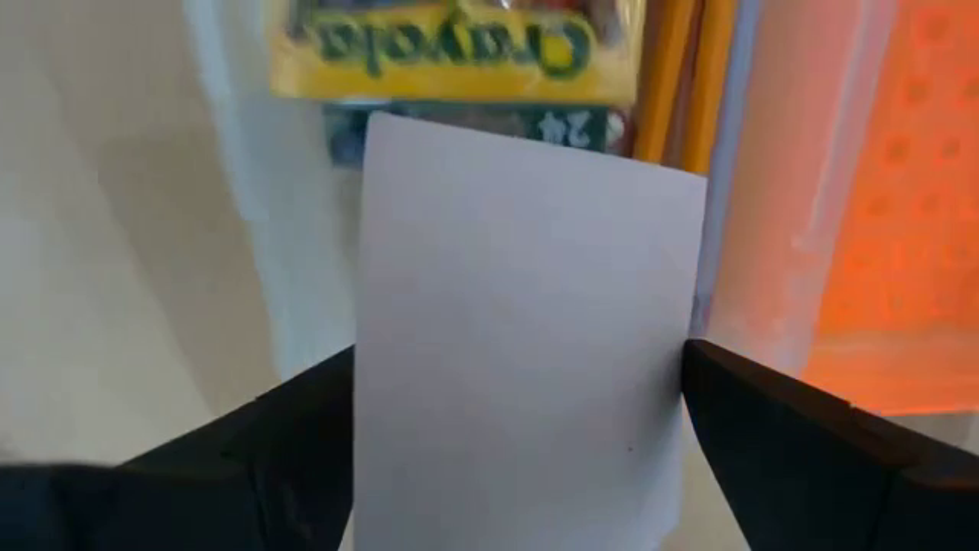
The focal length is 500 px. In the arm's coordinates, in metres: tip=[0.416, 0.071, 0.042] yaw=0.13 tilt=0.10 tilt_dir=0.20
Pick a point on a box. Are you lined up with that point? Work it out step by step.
Box: at (260, 230)
Going straight down, the gripper lands at: (535, 361)
Error right in the picture: about -0.070 m
Error up in the picture: about 0.018 m
Picture right, in the arm's axes = (cos(yaw), sin(yaw)) = (cos(0.13), sin(0.13)) = (0.992, 0.130)
Picture up, in the arm's axes = (-sin(yaw), cos(yaw)) = (-0.130, 0.992)
Move = error right * picture right + error up * picture up = -0.070 * (0.992, 0.130) + 0.018 * (-0.130, 0.992) = (-0.072, 0.009) m
New position = tip + move = (0.416, 0.071) + (-0.072, 0.009) = (0.344, 0.080) m
Distance to move = sqrt((-0.072)^2 + 0.009^2) = 0.073 m
Lined up (within 0.02 m)? 0.073 >= 0.02, so no
